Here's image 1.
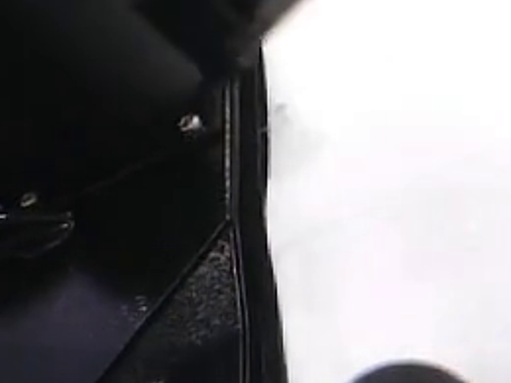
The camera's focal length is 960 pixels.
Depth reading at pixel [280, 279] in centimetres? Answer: 30.4 centimetres.
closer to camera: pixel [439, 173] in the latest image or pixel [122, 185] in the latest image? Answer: Pixel [439, 173] in the latest image.
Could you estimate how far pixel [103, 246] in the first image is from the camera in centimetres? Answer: 35.5 centimetres.
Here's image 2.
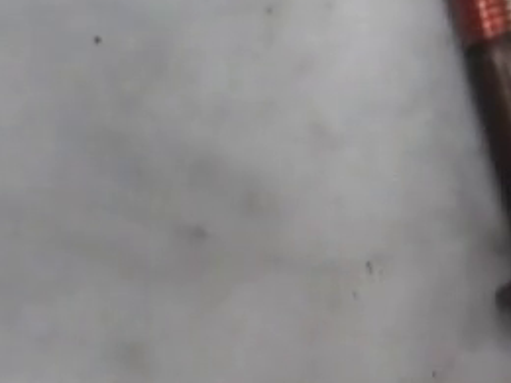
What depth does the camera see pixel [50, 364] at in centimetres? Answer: 15.7 centimetres.
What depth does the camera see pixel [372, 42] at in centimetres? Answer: 15.3 centimetres.
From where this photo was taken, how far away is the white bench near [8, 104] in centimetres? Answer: 15.5 centimetres.
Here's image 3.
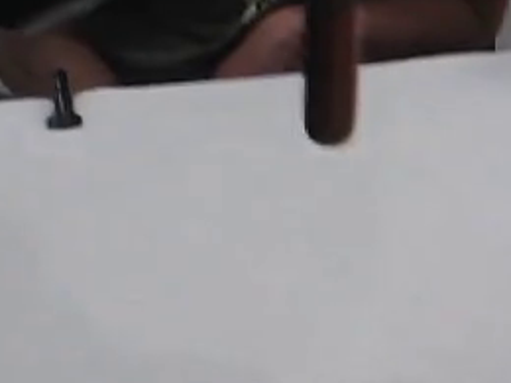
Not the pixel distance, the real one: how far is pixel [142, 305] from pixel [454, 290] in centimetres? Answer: 15.2 centimetres.
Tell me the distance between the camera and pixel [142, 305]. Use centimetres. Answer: 47.4 centimetres.
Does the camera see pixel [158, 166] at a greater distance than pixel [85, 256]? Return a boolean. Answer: True
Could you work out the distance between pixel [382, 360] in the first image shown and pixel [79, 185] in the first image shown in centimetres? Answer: 16.3 centimetres.
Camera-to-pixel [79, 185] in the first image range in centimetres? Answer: 38.0 centimetres.
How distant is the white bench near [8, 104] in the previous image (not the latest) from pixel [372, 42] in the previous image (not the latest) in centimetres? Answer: 5.6 centimetres.
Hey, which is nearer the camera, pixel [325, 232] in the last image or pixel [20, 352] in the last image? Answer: Pixel [20, 352] in the last image.
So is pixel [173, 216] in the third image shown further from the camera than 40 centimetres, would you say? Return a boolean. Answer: True
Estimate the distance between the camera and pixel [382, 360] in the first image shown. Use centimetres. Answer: 26.0 centimetres.
